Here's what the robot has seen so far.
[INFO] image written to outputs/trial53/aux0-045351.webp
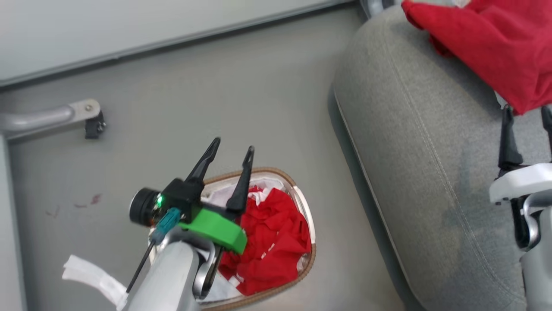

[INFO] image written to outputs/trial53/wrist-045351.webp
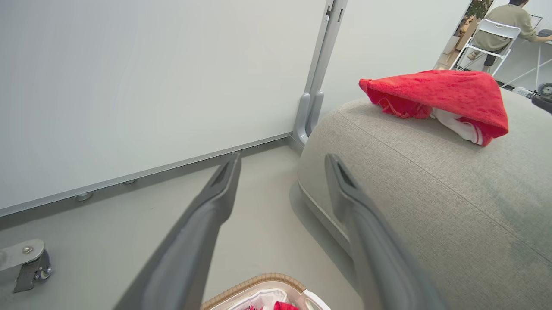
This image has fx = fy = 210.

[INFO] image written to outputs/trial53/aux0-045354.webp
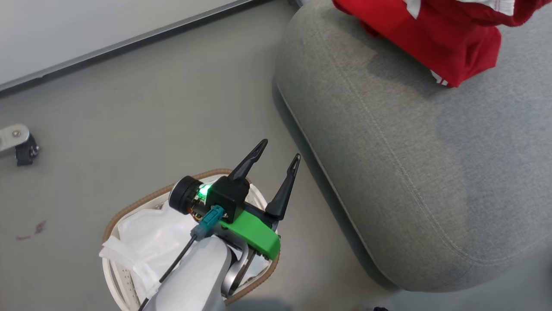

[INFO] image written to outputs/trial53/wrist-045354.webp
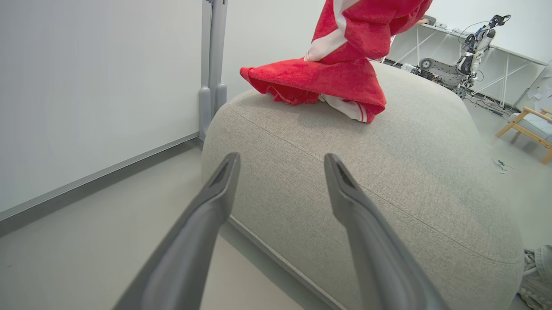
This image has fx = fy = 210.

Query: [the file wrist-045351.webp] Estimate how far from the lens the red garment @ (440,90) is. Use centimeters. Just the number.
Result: 34.1
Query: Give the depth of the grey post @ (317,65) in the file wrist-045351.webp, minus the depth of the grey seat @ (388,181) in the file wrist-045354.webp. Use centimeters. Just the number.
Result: 40.8
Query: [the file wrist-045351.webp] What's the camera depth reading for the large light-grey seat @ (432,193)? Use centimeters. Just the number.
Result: 31.3
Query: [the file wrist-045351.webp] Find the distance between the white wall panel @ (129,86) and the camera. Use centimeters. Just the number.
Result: 41.1
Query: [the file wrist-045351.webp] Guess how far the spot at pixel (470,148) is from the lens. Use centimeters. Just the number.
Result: 35.0
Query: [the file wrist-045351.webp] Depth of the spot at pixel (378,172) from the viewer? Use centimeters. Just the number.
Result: 36.6
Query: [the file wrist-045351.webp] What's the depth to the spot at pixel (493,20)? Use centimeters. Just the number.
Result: 221.6
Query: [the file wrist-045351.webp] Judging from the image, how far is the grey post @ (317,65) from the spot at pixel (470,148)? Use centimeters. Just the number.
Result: 48.9
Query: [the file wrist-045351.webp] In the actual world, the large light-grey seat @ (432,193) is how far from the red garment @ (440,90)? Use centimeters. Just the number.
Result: 17.1
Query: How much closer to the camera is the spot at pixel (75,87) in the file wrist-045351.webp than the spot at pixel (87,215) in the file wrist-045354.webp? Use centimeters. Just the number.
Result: 11.7
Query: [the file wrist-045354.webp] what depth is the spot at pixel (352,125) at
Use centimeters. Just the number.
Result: 36.6
